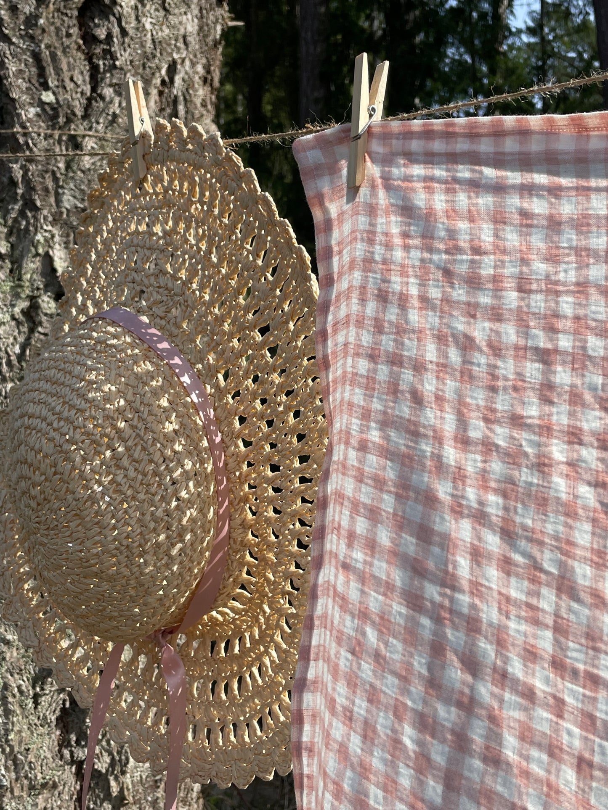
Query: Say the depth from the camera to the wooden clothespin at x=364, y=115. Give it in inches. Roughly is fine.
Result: 25 in.
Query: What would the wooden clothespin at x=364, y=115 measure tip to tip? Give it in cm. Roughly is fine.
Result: 7 cm.
